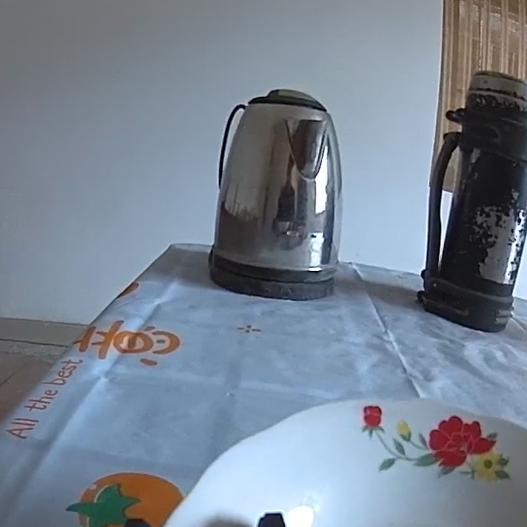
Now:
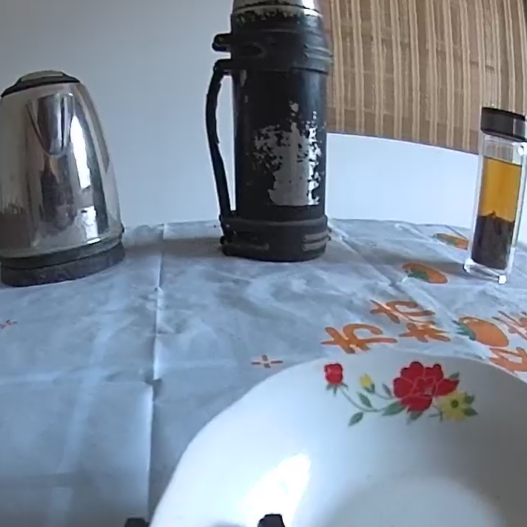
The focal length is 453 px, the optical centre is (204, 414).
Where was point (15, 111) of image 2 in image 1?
[267, 123]
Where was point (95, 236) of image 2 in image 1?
[319, 263]
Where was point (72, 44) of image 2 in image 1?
[234, 57]
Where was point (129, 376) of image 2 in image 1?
hidden
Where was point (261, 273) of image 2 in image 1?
[466, 337]
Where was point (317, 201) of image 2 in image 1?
[512, 282]
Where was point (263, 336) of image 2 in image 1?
[493, 399]
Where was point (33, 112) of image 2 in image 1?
[291, 130]
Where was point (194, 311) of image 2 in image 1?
[428, 361]
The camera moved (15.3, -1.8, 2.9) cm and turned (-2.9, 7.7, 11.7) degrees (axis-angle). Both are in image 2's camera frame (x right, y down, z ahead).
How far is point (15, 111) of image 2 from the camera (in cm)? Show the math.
Same point in image 1: (267, 123)
Lens distortion: too large to triangulate
Depth by eye ≈ 37.3 cm
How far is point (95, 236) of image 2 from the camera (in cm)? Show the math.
Same point in image 1: (319, 263)
Lens distortion: too large to triangulate
Depth by eye ≈ 47.7 cm
